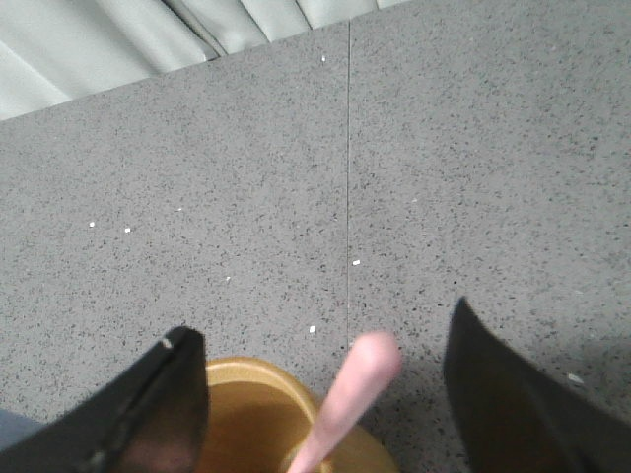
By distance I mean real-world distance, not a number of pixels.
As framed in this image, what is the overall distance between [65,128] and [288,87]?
0.930 feet

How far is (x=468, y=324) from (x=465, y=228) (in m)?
0.228

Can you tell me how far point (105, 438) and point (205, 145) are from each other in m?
0.416

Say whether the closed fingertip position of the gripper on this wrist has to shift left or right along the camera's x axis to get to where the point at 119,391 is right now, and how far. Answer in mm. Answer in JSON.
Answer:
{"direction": "left", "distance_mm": 36}

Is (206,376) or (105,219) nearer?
(206,376)

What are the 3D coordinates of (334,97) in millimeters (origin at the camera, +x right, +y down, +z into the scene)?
(20, -115, 438)

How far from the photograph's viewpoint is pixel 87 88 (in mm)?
580

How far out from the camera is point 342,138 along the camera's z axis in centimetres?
40.8

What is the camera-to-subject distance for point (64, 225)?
0.476m

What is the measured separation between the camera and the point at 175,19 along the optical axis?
484mm

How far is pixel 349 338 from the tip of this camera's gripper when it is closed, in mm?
200

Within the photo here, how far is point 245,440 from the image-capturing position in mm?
233

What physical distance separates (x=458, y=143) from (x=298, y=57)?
20.4 cm

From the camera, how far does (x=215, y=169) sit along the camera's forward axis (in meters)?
0.442

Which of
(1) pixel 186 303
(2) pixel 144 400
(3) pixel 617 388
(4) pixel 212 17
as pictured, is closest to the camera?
(2) pixel 144 400

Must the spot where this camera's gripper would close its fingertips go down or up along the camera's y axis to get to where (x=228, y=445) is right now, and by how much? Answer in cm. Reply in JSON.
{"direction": "down", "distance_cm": 7.0}

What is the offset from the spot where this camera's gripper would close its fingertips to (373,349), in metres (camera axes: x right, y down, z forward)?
(0.008, -0.009, -0.027)

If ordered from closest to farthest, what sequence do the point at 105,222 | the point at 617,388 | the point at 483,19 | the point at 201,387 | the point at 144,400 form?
the point at 144,400 → the point at 201,387 → the point at 617,388 → the point at 483,19 → the point at 105,222

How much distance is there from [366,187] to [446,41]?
0.159 metres

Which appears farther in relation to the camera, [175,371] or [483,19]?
[483,19]

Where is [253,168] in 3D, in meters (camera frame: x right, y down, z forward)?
(-0.051, -0.050, 0.425)

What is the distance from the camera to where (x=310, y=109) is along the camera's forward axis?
44.0 centimetres

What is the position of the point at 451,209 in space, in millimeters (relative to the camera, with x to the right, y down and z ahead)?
(96, -11, 335)

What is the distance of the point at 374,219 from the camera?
1.161ft

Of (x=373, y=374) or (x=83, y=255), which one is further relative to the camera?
(x=83, y=255)

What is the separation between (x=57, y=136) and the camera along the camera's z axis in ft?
1.859

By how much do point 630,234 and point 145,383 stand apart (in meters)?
0.294
